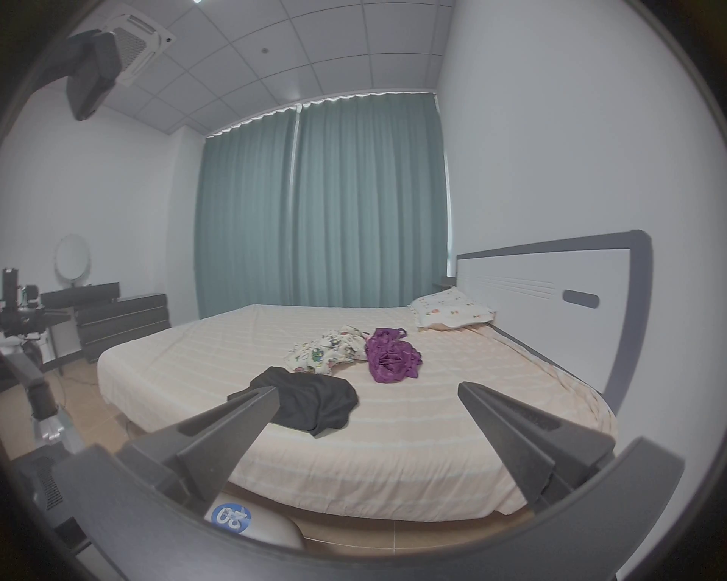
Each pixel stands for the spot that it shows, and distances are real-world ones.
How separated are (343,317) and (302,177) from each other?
165.7 cm

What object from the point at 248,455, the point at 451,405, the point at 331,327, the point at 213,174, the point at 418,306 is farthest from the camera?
the point at 213,174

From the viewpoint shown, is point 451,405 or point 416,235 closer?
point 451,405

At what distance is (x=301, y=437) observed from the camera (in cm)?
35.4

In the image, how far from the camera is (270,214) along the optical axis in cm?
204.5

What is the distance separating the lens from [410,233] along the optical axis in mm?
1918

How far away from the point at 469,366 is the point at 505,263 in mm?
589

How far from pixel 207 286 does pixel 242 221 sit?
1.05 meters

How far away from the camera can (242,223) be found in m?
2.10

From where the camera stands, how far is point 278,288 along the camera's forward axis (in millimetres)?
2137

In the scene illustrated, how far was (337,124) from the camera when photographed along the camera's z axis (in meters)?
1.83

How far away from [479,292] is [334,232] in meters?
1.48

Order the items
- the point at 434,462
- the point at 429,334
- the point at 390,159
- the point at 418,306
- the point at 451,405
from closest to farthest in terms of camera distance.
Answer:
the point at 434,462
the point at 451,405
the point at 429,334
the point at 418,306
the point at 390,159

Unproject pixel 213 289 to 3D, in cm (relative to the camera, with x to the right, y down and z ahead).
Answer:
(-201.1, -2.6, 226.5)

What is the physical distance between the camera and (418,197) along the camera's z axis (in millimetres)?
1858

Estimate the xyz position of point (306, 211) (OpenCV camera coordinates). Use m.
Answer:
(-0.609, -0.860, 1.998)

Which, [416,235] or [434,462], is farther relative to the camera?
[416,235]

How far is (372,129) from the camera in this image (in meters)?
1.80

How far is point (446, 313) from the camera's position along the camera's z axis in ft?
3.45

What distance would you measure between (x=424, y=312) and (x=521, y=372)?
67.0 cm

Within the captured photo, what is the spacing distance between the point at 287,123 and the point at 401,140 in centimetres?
142.9

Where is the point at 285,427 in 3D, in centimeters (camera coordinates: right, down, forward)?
(-17.7, 31.1, 37.6)
